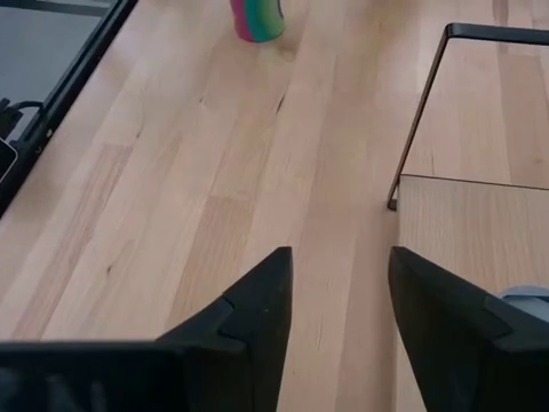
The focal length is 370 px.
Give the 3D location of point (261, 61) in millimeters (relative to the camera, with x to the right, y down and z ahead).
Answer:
(-14, -168, 433)

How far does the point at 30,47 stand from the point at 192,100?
5.823ft

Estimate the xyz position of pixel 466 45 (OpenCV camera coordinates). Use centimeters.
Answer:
(22.9, -19.2, 41.8)

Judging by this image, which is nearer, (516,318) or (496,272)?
(516,318)

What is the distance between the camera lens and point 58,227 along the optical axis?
1.135 feet

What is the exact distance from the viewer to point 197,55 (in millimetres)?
447

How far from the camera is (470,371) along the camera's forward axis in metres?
0.06

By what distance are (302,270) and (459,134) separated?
215 mm

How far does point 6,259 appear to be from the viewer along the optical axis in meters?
0.34

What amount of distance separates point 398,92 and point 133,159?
0.937 ft

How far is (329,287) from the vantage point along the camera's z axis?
285 millimetres

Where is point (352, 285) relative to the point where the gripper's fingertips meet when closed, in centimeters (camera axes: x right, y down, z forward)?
(4.0, 4.4, 17.6)

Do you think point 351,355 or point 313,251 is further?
point 313,251

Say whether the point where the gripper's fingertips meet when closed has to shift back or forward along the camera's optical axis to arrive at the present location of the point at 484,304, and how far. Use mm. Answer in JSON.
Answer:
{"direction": "back", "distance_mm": 41}

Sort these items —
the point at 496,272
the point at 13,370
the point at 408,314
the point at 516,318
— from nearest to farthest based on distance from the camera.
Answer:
the point at 13,370
the point at 516,318
the point at 408,314
the point at 496,272

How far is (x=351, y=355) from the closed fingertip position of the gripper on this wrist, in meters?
0.18

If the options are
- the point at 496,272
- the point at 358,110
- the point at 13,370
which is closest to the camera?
the point at 13,370

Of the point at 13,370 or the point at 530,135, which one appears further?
the point at 530,135

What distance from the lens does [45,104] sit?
425mm

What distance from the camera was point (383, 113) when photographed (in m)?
0.38

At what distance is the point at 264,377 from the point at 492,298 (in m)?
0.05

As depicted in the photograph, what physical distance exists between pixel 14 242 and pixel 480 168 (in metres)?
0.43

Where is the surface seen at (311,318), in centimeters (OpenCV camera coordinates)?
(2.8, 8.4, 27.5)

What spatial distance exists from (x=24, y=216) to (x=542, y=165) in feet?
1.60

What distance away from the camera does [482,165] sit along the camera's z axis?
1.103 ft

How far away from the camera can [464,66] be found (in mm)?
402

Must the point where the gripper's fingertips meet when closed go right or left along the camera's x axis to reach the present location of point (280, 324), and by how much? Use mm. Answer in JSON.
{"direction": "left", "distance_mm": 20}
